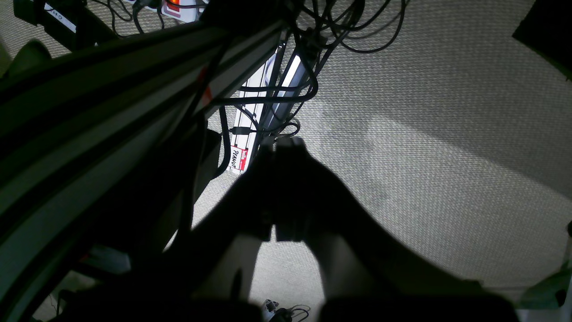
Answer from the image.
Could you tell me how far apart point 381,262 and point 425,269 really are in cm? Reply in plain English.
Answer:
I'd say 1 centimetre.
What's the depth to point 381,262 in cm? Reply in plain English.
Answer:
It's roughly 5 centimetres from the lens.
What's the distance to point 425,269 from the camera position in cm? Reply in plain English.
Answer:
That's 5 centimetres.
